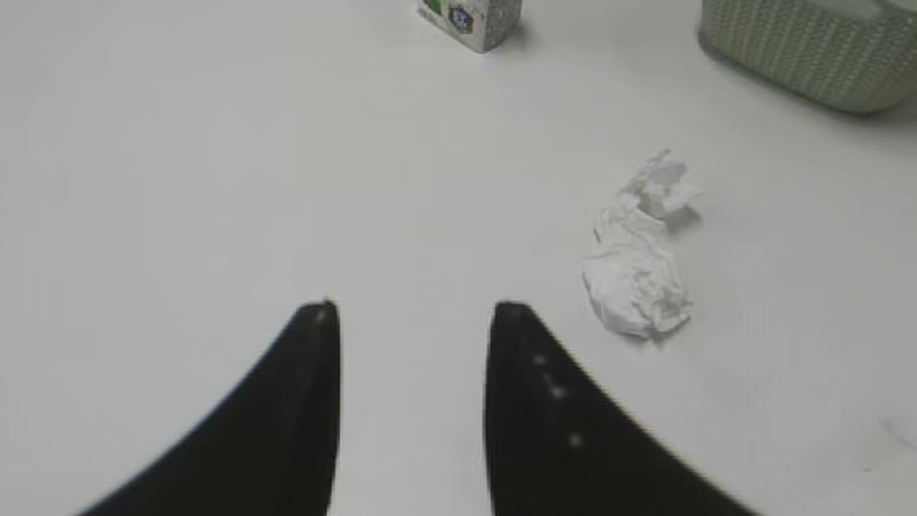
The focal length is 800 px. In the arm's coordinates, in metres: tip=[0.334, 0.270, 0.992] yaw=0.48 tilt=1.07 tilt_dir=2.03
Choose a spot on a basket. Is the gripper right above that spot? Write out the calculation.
Basket: pixel (787, 4)
Spot straight below the gripper: below the image
Offset right in the image ≈ 0.218 m
Offset up in the image ≈ 0.306 m
Image right, in the arm's axes = (cos(yaw), sin(yaw)) = (cos(0.48), sin(0.48)) = (0.887, 0.462)
Image up, in the arm's axes = (-sin(yaw), cos(yaw)) = (-0.462, 0.887)
Move = offset right × image right + offset up × image up = 0.218 × (0.887, 0.462) + 0.306 × (-0.462, 0.887) = (0.052, 0.372) m
Target = tip + move = (0.334, 0.270) + (0.052, 0.372) = (0.386, 0.642) m
Distance to move = √(0.052² + 0.372²) = 0.376 m
Lined up (within 0.02 m)? 0.376 ≥ 0.02, so no
